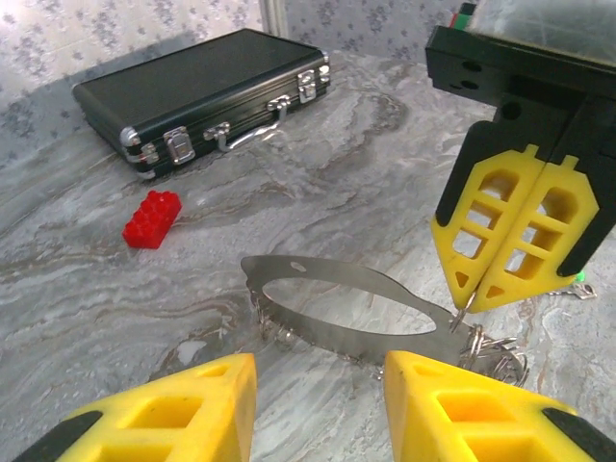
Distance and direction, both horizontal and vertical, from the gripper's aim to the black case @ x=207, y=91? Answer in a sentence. I'd say 133 mm to the left and 28 mm up.
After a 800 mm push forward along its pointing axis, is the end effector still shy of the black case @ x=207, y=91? no
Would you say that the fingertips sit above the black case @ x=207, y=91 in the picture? No.
